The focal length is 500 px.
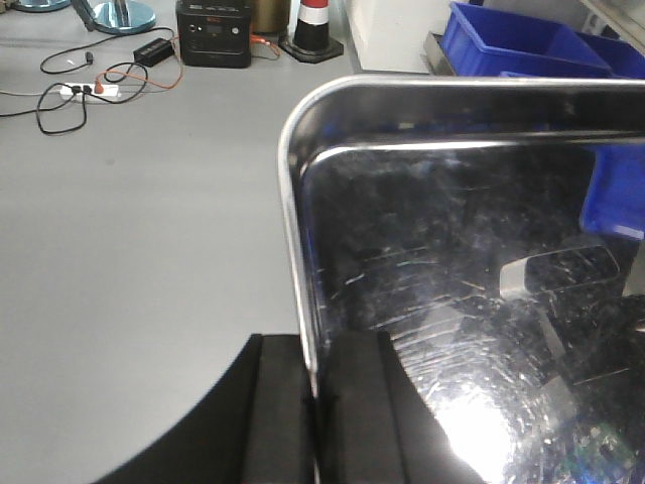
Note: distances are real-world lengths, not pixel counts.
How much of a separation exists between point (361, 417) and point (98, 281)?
4.722 feet

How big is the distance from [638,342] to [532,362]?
5.7 cm

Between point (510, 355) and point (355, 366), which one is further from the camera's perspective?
point (510, 355)

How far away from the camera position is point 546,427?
0.18 m

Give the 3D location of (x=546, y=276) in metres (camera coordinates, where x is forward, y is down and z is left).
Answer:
(0.218, 0.025, -0.103)

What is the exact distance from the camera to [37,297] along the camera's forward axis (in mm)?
1267

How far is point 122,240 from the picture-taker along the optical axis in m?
1.55

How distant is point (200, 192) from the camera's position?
5.562 ft

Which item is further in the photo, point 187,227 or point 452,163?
point 187,227

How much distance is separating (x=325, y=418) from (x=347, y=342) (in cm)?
1.7

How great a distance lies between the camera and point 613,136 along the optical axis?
0.866 ft

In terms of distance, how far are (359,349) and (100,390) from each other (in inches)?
41.27

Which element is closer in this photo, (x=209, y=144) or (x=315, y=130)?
(x=315, y=130)

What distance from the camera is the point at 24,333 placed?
1087 millimetres

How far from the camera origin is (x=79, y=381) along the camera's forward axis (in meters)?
1.00

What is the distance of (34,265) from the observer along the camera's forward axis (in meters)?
1.43

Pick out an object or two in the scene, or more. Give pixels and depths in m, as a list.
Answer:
- silver tray (454, 253): 0.206 m

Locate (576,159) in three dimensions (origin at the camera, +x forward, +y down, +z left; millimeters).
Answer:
(251, -30, -133)
